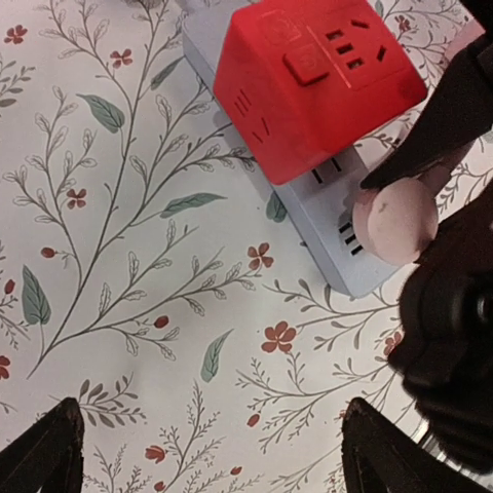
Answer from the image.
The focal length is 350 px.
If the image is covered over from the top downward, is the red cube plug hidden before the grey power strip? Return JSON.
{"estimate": "yes"}
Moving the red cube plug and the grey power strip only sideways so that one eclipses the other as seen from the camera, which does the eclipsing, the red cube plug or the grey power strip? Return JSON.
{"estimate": "the red cube plug"}
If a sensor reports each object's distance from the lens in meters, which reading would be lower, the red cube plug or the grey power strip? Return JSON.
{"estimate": "the red cube plug"}
